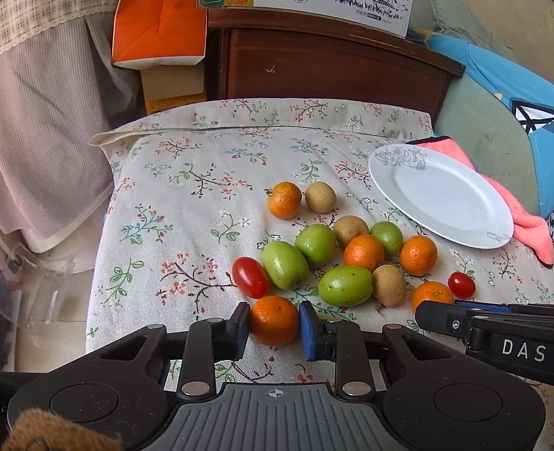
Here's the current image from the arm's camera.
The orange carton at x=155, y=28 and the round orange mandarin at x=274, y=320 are 0.483 metres apart.
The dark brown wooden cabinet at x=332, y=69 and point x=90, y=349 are 0.465 metres apart.
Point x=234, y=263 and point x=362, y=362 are 0.122 metres apart.
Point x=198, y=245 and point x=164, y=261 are 0.029 metres apart.
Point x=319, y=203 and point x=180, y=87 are 0.397 metres apart.
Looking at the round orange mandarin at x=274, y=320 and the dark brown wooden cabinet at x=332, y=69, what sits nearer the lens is the round orange mandarin.
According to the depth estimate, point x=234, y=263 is 0.180 metres from the camera.
